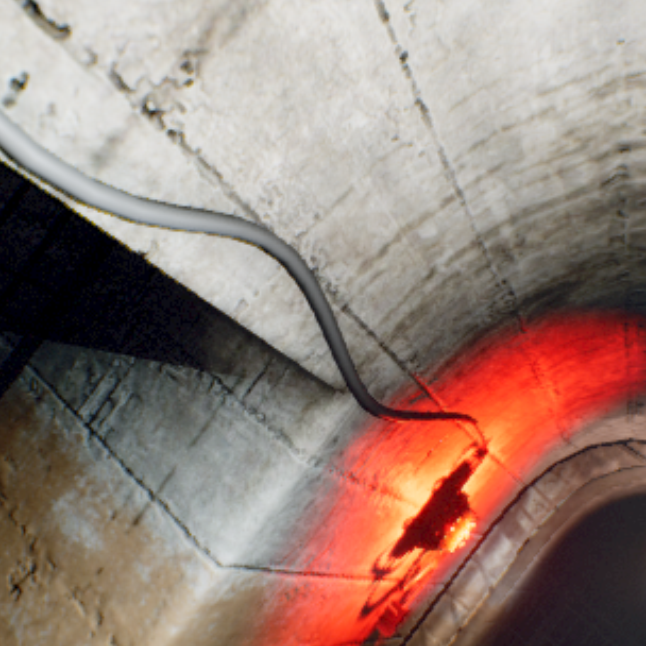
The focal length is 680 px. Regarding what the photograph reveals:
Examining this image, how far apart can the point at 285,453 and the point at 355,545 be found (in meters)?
0.71

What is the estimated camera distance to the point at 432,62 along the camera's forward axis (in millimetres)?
1072

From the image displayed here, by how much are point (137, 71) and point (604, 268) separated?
4.42 feet

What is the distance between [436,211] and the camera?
53.7 inches

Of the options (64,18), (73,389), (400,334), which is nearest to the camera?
(64,18)

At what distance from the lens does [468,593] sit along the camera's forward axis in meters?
5.12

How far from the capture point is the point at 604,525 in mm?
6542

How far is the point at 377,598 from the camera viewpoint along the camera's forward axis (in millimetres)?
2694

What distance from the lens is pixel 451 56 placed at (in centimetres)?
108

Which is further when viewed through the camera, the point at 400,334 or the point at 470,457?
the point at 470,457

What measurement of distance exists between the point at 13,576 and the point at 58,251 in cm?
102

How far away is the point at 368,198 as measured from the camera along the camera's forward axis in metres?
1.24

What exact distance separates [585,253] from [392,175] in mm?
717

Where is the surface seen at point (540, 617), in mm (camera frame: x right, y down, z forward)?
(2428, 3280, 7068)

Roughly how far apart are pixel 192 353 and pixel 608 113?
1194 mm

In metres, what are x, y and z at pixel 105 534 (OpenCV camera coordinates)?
(-0.58, 0.58, 1.82)

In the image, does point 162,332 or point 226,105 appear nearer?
point 226,105

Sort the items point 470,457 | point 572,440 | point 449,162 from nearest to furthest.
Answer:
point 449,162, point 470,457, point 572,440

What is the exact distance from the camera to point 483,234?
150 centimetres

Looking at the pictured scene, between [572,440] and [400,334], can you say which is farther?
[572,440]

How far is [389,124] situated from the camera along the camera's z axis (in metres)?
1.13

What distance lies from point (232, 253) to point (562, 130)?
65 centimetres

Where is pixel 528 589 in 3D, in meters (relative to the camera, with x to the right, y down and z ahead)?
(1.89, 2.46, 5.87)
